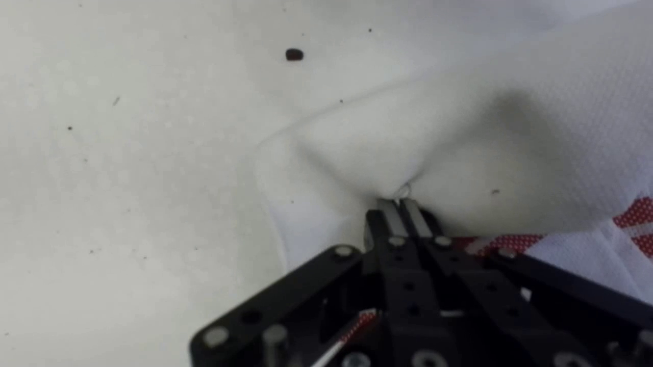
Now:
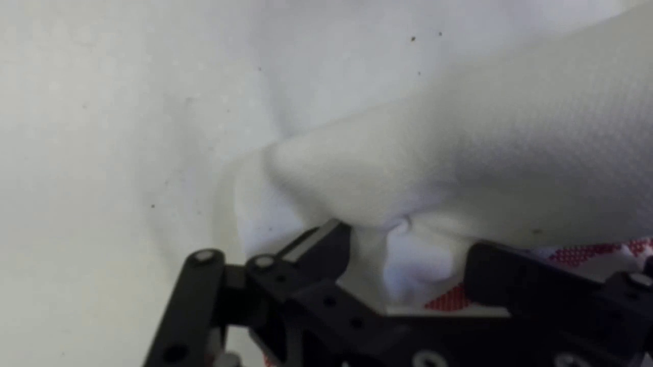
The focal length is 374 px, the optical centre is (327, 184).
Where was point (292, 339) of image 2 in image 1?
on the gripper
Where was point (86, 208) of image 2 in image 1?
out of view
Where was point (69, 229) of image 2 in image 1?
out of view
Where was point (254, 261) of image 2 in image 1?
on the gripper
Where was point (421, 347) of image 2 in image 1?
on the gripper
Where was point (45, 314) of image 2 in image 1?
out of view
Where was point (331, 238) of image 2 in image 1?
moved
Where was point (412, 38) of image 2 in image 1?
out of view
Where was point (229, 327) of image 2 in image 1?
on the gripper
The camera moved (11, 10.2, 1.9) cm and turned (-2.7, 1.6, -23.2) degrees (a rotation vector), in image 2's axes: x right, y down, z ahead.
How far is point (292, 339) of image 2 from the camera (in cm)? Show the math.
Same point in image 1: it moves with the camera, so can't triangulate
Estimated depth ≈ 10.1 cm
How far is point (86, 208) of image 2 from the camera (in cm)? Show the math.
Same point in image 1: out of view, so can't triangulate
Estimated depth ≈ 17.2 cm
